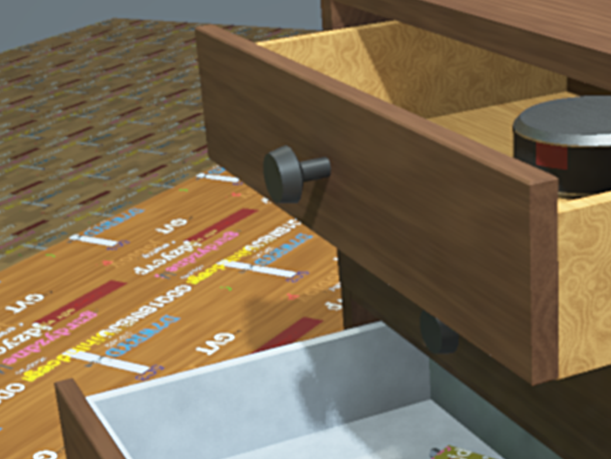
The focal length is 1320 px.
Input: quick check: the spot at x=227, y=384 or the can at x=596, y=143 closer to cam?
Output: can at x=596, y=143
Input: quick check: the spot at x=102, y=372 or the spot at x=316, y=189 closer to cam?
Output: spot at x=316, y=189
Input: quick check: the spot at x=414, y=264 or the spot at x=233, y=117 closer to cam?
Output: spot at x=414, y=264
Input: quick check: the spot at x=126, y=269 or the spot at x=230, y=403 closer to cam?
Output: spot at x=230, y=403
